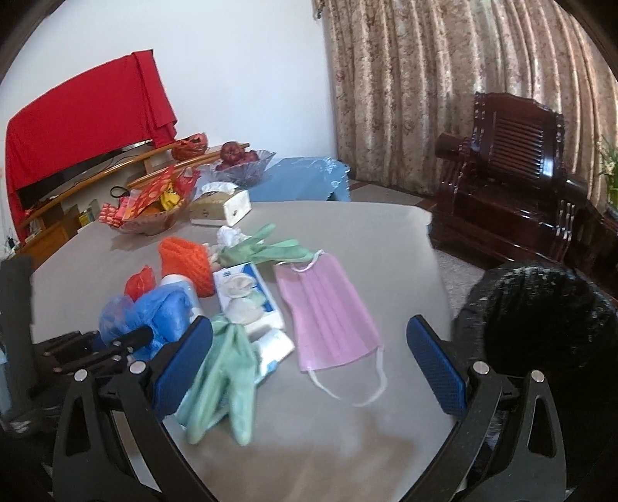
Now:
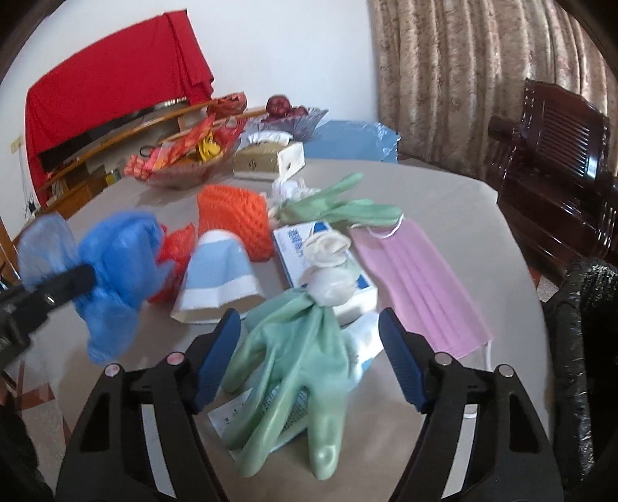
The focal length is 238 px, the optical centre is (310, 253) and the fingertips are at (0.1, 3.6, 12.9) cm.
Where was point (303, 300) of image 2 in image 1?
[223, 320]
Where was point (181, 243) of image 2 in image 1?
[147, 285]
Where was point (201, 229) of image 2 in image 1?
[163, 273]
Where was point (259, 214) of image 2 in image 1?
[202, 261]
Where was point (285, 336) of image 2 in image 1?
[214, 345]
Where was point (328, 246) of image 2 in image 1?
[239, 283]
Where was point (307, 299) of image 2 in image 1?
[225, 320]
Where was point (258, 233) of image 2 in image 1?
[203, 275]
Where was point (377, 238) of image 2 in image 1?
[297, 272]
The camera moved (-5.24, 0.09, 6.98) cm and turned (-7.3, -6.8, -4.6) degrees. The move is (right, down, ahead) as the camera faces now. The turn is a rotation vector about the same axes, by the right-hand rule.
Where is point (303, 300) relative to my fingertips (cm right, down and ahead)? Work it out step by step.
Same point in image 1: (223, 320)
Lens distortion: too large to triangulate
Depth by eye: about 13.7 cm
Right of the camera = (x - centre x) * depth / focal length = (303 - 310) * 13.7 / 238 = -0.4 cm
Down from the camera = (y - centre y) * depth / focal length = (300 - 253) * 13.7 / 238 = 2.7 cm
Offset = (right, down, depth) - fingertips = (-0.4, 2.7, 13.7) - (0.1, 3.6, 12.9) = (-0.5, -0.9, 0.8) cm
Is that point where the fingertips would close? maybe
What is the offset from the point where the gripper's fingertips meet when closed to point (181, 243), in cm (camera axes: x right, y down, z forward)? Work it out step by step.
Same point in image 1: (147, 285)
Lens distortion: too large to triangulate
Depth by eye: about 17.6 cm
Right of the camera: about -10.7 cm
Down from the camera: about -0.8 cm
Offset = (right, down, depth) - fingertips = (-10.7, -0.8, 17.6) - (0.1, 3.6, 12.9) = (-10.8, -4.4, 4.7) cm
Is that point where the fingertips would close? no
